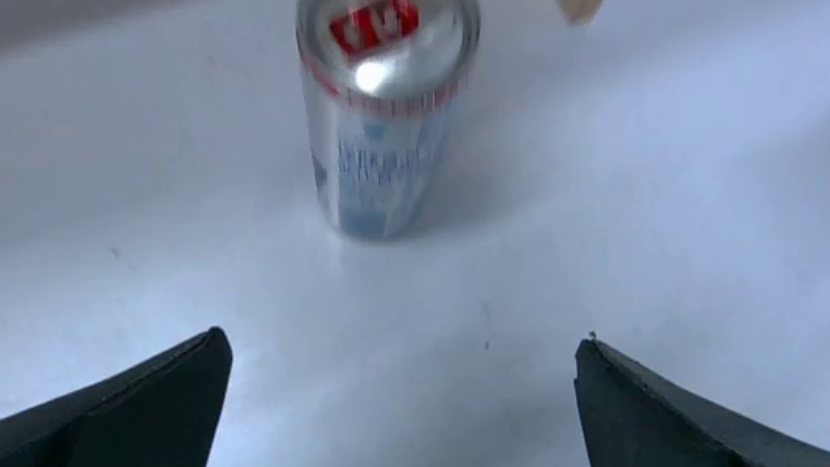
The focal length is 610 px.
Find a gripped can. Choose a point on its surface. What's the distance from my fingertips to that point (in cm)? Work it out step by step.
Where the fingertips would meet: at (400, 350), depth: about 14.9 cm
Gripped can: at (386, 17), depth: about 17.1 cm
Ahead = object depth - fingertip depth = 17.1 - 14.9 = 2.2 cm
Right of the fingertips: about -0.5 cm
Down from the fingertips: about -9.1 cm
Straight-line distance = sqrt(ahead^2 + right^2 + down^2) = sqrt(2.2^2 + (-0.5)^2 + (-9.1)^2) = 9.4 cm
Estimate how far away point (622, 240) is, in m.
0.309
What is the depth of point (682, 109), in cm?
33.1
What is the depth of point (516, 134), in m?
0.315
